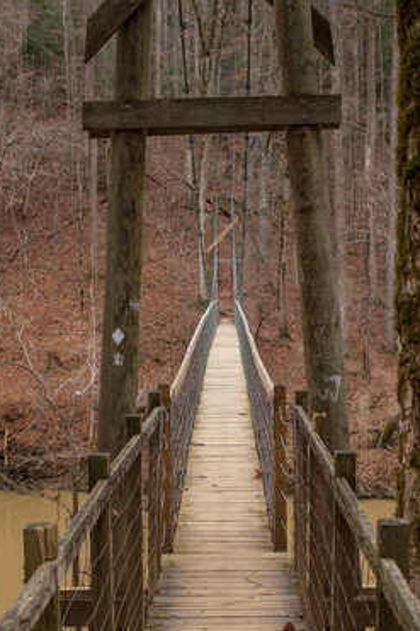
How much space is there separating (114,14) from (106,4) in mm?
81

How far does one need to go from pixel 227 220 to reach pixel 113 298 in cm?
2995

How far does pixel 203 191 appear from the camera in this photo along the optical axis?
2357 centimetres

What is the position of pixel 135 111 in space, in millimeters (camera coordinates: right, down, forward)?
(-495, -1341, 5701)

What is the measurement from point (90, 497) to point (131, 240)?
10.4 ft

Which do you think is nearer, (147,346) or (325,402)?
(325,402)

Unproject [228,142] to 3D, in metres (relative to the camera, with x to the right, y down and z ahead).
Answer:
(0.70, -6.44, 32.14)

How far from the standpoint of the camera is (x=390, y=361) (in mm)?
20960

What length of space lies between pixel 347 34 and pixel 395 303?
21.8 meters

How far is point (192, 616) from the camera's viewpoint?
4617 millimetres

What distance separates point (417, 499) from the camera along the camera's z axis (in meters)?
3.39

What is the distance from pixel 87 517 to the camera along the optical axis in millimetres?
2615

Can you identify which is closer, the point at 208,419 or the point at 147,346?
the point at 208,419

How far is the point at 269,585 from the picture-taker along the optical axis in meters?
5.13

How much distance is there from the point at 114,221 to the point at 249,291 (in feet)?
84.2

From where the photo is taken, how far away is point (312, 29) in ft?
18.9

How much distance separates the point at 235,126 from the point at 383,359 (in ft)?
53.1

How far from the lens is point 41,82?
87.7 feet

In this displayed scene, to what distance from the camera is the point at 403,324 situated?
3.49m

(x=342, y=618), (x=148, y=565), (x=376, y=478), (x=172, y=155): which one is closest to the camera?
(x=342, y=618)

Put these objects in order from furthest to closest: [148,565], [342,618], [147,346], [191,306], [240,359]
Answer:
[191,306], [147,346], [240,359], [148,565], [342,618]

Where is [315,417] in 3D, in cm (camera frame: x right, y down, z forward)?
(54, 52, 427)
